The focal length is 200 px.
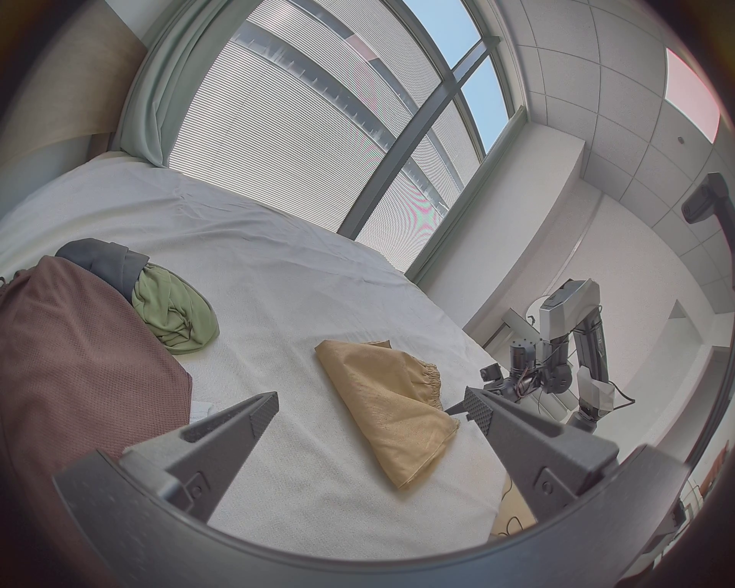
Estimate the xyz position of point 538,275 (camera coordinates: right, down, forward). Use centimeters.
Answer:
(216.1, -25.1, 201.9)

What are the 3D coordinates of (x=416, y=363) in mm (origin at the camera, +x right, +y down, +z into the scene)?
(103, 145, 397)

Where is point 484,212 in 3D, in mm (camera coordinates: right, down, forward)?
(1280, -903, 1877)

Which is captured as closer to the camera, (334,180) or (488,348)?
(334,180)

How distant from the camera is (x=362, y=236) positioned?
1.620 meters

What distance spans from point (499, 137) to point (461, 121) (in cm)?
71.0

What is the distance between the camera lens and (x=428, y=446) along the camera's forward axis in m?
0.230

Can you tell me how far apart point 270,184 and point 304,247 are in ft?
2.073

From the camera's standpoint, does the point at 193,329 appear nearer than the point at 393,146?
Yes

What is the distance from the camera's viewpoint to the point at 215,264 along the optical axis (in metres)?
0.341

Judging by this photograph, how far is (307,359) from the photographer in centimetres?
30.8

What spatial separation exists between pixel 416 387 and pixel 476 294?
1885 mm

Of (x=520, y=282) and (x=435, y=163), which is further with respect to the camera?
(x=520, y=282)

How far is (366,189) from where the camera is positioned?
4.754ft

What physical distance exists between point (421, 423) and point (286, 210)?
1.343 meters

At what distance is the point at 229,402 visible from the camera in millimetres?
181

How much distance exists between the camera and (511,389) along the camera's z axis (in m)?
0.306

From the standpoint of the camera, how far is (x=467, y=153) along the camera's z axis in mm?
1688

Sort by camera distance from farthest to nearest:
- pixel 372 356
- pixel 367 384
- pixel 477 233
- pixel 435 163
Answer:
pixel 477 233
pixel 435 163
pixel 372 356
pixel 367 384

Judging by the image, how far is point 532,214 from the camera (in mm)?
1605

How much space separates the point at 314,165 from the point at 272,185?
11.82 inches

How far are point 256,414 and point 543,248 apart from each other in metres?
3.077

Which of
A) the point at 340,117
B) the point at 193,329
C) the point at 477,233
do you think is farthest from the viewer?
the point at 477,233
